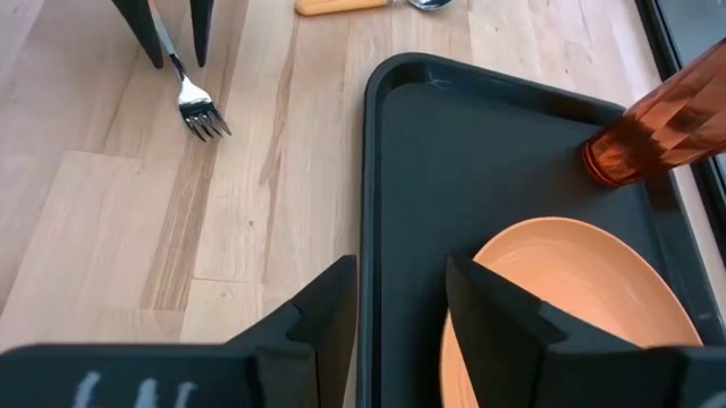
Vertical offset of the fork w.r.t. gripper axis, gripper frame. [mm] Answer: up 24
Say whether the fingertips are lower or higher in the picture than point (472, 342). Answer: higher
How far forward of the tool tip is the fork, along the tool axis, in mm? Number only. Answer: 188
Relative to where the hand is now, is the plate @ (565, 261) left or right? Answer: right
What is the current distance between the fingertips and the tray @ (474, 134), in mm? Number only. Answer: 277
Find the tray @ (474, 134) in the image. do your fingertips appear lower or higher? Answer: lower
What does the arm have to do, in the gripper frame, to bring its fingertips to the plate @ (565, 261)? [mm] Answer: right 164, then down 103, then forward 191
